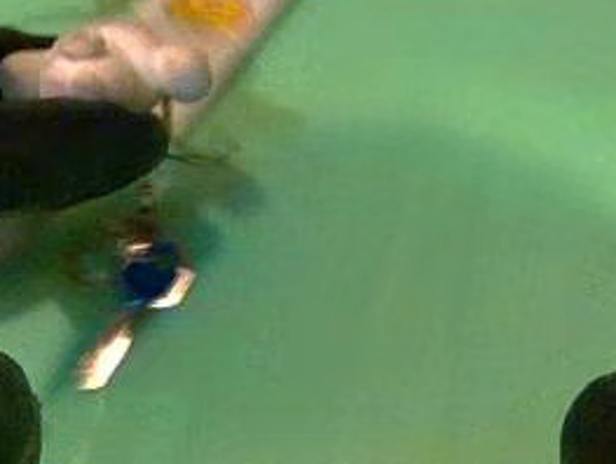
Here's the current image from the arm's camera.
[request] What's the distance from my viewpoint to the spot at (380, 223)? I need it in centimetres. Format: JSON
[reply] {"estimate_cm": 26.0}
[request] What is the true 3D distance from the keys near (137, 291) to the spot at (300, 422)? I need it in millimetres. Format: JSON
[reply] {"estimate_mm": 68}
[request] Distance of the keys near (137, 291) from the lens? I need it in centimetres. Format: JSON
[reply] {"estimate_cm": 26.7}
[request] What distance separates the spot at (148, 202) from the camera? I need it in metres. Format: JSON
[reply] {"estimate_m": 0.288}
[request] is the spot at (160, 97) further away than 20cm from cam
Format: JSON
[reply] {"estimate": true}
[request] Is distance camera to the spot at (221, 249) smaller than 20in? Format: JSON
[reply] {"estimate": true}
